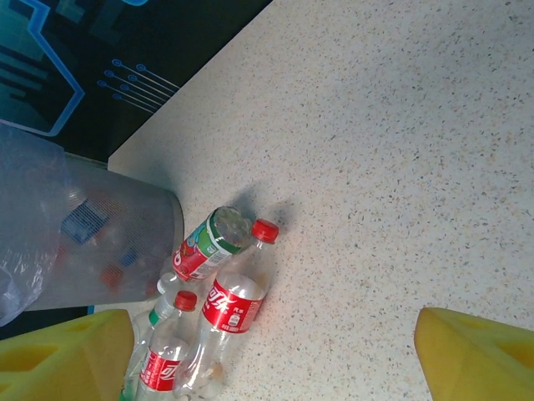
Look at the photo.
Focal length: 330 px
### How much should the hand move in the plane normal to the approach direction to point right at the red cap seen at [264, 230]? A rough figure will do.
Shift 1 centimeter left and 12 centimeters down.

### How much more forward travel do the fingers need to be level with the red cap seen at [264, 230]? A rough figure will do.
25 centimeters in the pointing direction.

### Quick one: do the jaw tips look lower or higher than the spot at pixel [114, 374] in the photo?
The jaw tips are higher in the photo.

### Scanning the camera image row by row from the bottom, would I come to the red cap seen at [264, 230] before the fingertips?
No.

